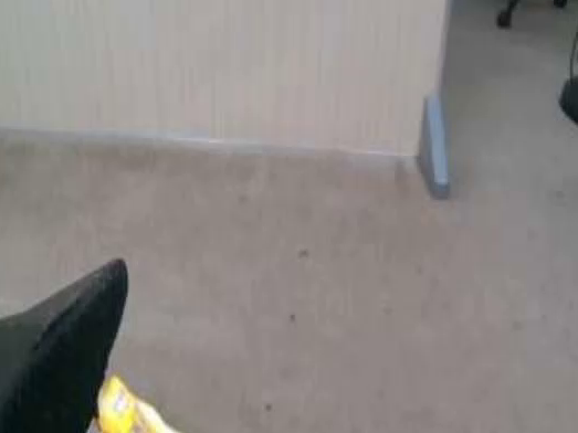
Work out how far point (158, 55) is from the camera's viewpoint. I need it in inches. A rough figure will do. Measured from the camera, point (158, 55) is 45 inches away.
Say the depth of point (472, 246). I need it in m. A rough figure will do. The distance from the camera to point (472, 246) is 0.95 metres.
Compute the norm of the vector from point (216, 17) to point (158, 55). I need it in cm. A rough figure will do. The Euclidean distance from point (216, 17) to point (158, 55) measures 14 centimetres.
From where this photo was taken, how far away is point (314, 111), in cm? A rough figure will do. The camera sees point (314, 111) at a depth of 119 centimetres.
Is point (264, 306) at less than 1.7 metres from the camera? Yes.
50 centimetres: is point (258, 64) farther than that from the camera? Yes.
